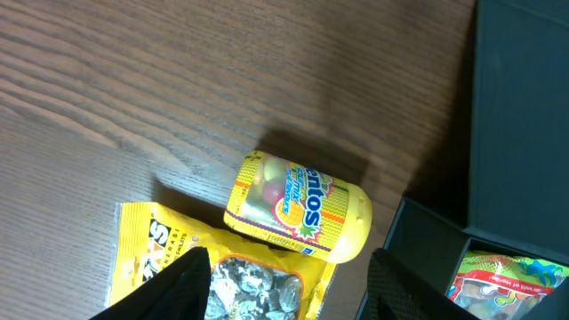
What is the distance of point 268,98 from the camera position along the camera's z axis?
0.737 feet

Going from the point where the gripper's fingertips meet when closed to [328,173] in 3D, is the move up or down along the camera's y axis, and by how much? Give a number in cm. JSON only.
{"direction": "up", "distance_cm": 2.3}

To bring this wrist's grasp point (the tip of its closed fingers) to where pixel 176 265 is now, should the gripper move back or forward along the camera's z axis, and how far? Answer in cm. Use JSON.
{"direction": "back", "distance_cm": 1.8}

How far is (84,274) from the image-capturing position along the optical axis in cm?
24.1

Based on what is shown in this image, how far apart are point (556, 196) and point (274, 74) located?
7.86 inches

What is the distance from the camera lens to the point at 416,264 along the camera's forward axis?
19.9 cm

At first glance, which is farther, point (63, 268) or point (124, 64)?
point (63, 268)

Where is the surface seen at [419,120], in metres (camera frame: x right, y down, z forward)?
(0.106, -0.032, 0.231)

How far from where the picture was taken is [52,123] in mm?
222

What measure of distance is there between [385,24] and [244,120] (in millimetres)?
131

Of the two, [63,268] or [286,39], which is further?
[63,268]

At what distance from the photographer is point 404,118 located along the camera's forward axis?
0.754 feet

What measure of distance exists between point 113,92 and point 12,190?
11.6 cm

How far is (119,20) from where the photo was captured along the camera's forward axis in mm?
213

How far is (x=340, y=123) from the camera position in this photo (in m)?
0.23

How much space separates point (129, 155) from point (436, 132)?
0.25 m

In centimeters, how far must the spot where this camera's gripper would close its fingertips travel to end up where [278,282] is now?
13.2

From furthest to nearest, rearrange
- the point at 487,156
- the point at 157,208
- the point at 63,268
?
the point at 63,268 > the point at 157,208 > the point at 487,156

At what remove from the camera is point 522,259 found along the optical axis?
0.749 feet

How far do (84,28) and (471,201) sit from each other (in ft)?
0.94

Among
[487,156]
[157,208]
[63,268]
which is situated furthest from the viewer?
[63,268]

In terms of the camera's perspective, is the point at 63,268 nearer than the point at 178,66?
No

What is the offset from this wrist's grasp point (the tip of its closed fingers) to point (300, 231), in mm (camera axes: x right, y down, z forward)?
(10, 11, 86)

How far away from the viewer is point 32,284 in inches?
9.49

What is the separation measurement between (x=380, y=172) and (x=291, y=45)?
0.12 metres

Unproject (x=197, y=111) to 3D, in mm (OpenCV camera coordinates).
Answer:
(-69, -38, 224)

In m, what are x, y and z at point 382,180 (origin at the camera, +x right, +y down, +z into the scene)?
(0.079, 0.017, 0.237)
